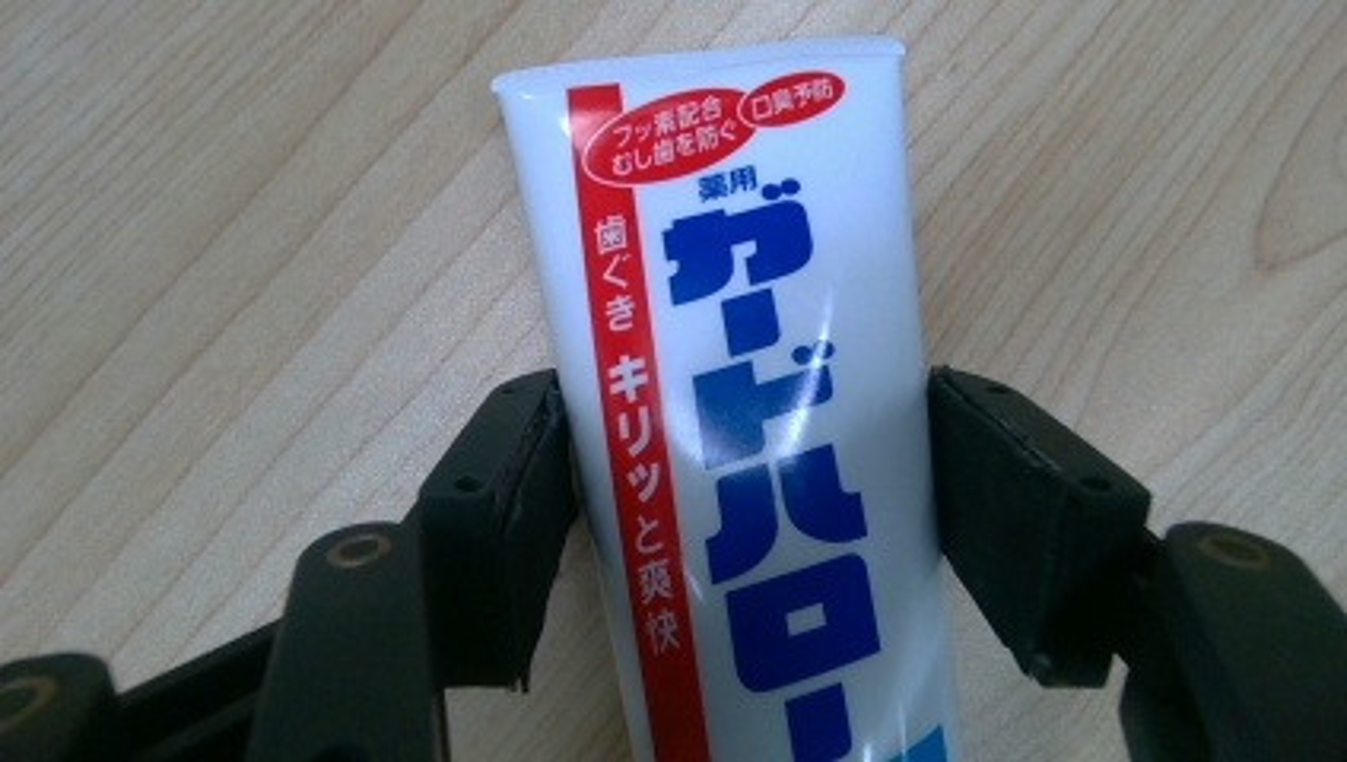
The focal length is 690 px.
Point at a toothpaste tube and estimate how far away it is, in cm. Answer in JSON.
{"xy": [713, 169], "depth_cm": 9.2}
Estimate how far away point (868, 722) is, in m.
0.079
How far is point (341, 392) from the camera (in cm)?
10.9
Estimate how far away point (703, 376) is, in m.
0.078
